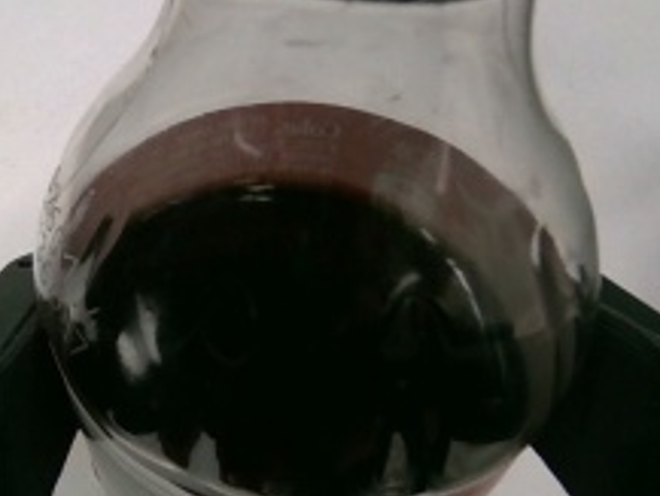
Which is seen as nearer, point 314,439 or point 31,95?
point 314,439

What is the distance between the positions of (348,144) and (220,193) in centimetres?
1.4

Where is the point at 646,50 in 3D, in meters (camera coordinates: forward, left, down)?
(0.325, -0.142, -0.090)

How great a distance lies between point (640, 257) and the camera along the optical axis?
0.801 feet

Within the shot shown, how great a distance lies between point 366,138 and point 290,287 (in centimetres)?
1.7

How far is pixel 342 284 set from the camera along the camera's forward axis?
0.068m

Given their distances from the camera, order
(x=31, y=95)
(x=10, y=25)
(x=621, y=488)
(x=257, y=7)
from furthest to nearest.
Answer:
1. (x=10, y=25)
2. (x=31, y=95)
3. (x=621, y=488)
4. (x=257, y=7)

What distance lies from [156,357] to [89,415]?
0.015 meters

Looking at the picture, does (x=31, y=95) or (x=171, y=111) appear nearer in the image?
(x=171, y=111)

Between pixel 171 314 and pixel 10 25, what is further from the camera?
pixel 10 25

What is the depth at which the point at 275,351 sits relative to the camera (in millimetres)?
67

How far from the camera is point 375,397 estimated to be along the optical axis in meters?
0.069

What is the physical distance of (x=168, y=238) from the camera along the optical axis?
0.069 metres

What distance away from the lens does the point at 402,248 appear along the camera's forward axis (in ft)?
0.226

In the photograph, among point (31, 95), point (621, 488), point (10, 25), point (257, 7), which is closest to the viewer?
point (257, 7)

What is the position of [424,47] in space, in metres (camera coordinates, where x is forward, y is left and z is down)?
(0.062, -0.008, -0.018)

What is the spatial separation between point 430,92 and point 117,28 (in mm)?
264

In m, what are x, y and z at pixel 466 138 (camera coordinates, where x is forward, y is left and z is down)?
(0.070, -0.014, -0.011)

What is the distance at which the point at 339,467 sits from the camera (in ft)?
0.225

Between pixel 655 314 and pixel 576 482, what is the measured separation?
0.083 feet

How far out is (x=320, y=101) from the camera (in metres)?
0.066

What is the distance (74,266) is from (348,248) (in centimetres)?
3.2

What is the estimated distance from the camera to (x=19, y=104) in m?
0.253
